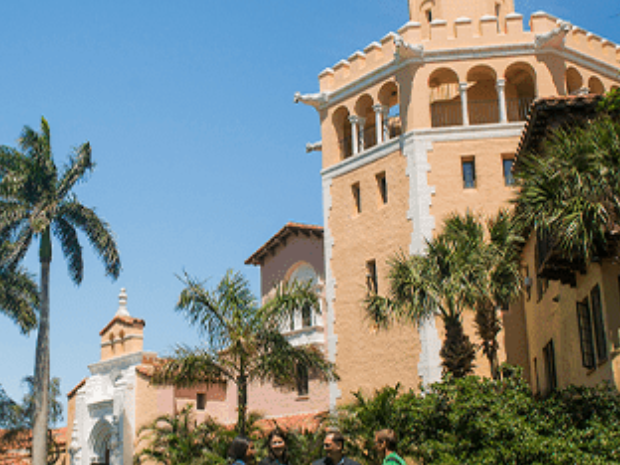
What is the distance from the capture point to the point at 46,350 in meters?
38.5

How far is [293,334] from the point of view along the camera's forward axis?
42.3 meters

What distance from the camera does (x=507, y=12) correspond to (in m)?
40.4

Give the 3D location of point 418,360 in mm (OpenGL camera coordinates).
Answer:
(3847, -4620, -33999)

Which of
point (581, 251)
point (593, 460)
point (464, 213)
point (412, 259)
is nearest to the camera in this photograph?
point (593, 460)

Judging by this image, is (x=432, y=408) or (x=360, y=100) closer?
(x=432, y=408)

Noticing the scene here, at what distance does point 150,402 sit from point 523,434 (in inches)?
1091

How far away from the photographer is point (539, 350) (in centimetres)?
2994

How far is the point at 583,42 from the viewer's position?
38.1 meters

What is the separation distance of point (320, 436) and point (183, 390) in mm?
15161

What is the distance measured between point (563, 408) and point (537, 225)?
12.3ft

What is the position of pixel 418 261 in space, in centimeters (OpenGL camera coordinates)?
(291, -79, -2584)

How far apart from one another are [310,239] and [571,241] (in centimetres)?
2610

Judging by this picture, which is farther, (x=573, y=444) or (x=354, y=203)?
(x=354, y=203)

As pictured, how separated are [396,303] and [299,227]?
18.7 m

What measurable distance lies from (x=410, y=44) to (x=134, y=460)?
68.1ft

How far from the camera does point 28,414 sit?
5506 centimetres

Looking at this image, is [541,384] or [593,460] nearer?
[593,460]

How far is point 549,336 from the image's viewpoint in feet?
92.9

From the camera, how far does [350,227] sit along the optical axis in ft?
124

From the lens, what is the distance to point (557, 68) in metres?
36.8

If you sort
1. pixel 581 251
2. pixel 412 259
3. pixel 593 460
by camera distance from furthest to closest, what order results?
pixel 412 259
pixel 581 251
pixel 593 460

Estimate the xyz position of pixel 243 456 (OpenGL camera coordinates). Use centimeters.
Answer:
(-66, -220, -911)
